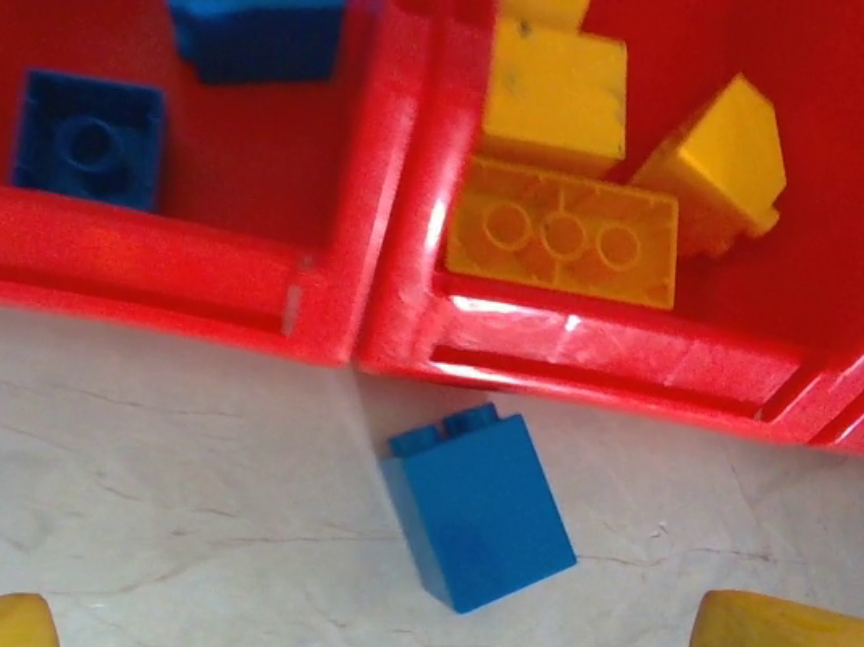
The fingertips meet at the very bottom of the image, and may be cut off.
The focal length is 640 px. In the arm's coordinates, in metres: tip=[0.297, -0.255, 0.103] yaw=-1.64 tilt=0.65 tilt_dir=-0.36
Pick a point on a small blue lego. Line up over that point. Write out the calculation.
Small blue lego: pixel (238, 41)
Going straight down, the gripper lands at: (306, 569)
Offset right in the image ≈ -0.022 m
Offset up in the image ≈ 0.134 m
Image right, in the arm's axes = (cos(yaw), sin(yaw)) = (cos(-1.64), sin(-1.64)) = (-0.069, -0.998)
Image up, in the arm's axes = (-sin(yaw), cos(yaw)) = (0.998, -0.069)
Move = offset right × image right + offset up × image up = -0.022 × (-0.069, -0.998) + 0.134 × (0.998, -0.069) = (0.135, 0.013) m
Target = tip + move = (0.297, -0.255) + (0.135, 0.013) = (0.432, -0.242) m
Length of the move = √(0.135² + 0.013²) = 0.136 m
Lined up before moving (within 0.02 m)? 0.136 ≥ 0.02, so no
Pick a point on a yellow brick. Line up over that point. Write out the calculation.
Yellow brick: pixel (554, 113)
Going straight down, the gripper lands at: (306, 569)
Offset right in the image ≈ 0.054 m
Offset up in the image ≈ 0.112 m
Image right, in the arm's axes = (cos(yaw), sin(yaw)) = (cos(-1.64), sin(-1.64)) = (-0.069, -0.998)
Image up, in the arm's axes = (-sin(yaw), cos(yaw)) = (0.998, -0.069)
Move = offset right × image right + offset up × image up = 0.054 × (-0.069, -0.998) + 0.112 × (0.998, -0.069) = (0.108, -0.062) m
Target = tip + move = (0.297, -0.255) + (0.108, -0.062) = (0.405, -0.317) m
Length of the move = √(0.108² + (-0.062)²) = 0.125 m
Lined up before moving (within 0.02 m)? 0.125 ≥ 0.02, so no
